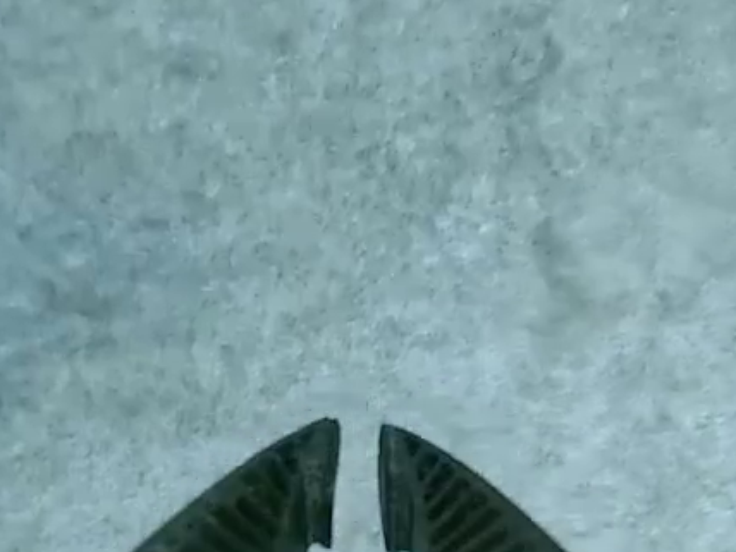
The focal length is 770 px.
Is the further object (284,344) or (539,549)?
(284,344)

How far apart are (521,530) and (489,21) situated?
0.11 metres

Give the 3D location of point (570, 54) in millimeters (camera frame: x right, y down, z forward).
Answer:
(45, -49, 172)

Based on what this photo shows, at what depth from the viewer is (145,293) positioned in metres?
0.17

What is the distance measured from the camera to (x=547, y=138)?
0.17m

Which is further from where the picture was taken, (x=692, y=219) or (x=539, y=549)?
(x=692, y=219)

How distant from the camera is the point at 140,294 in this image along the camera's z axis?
0.556 feet

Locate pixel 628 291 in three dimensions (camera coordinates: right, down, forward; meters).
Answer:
(0.062, 0.004, 0.180)

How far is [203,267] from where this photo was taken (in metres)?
0.17

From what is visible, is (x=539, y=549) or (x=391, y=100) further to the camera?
(x=391, y=100)

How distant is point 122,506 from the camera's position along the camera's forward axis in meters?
0.17

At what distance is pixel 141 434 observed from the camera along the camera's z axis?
17.3 cm

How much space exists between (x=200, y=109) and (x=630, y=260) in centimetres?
10.2

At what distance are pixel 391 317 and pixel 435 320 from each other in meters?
0.01

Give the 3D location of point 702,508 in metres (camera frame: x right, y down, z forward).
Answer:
(0.084, 0.058, 0.189)

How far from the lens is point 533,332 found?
0.18 m

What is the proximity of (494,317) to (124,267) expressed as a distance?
8.2 cm

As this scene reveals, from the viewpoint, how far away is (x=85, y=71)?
16.3 centimetres

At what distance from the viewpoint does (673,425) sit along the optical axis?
0.18 meters

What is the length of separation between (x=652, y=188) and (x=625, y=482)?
7.2 centimetres
